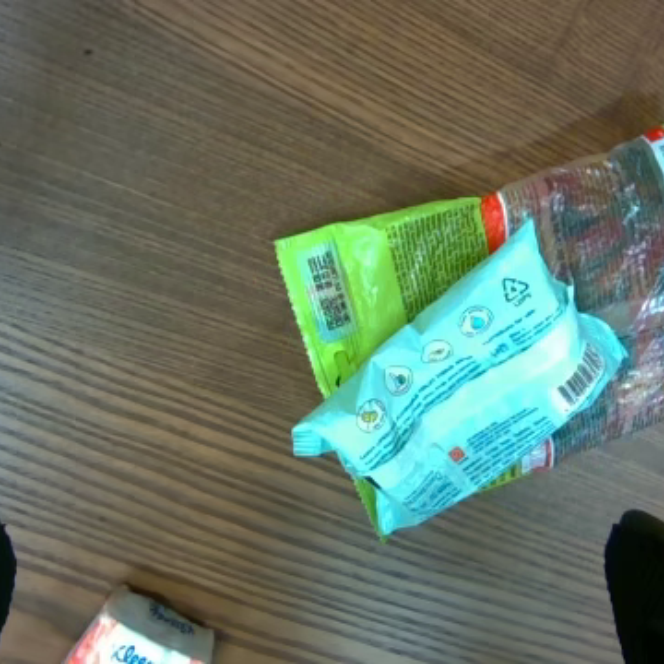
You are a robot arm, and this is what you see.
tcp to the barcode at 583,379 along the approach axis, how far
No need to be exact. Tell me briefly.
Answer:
0.13m forward.
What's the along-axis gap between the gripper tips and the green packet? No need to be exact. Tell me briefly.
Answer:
About 0.16m along the axis.
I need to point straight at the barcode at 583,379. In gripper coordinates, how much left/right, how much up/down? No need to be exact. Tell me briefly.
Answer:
It's 0.10m to the right and 0.04m down.
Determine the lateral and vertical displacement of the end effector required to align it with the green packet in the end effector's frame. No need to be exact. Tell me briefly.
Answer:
The offset is 0.12m to the right and 0.01m up.
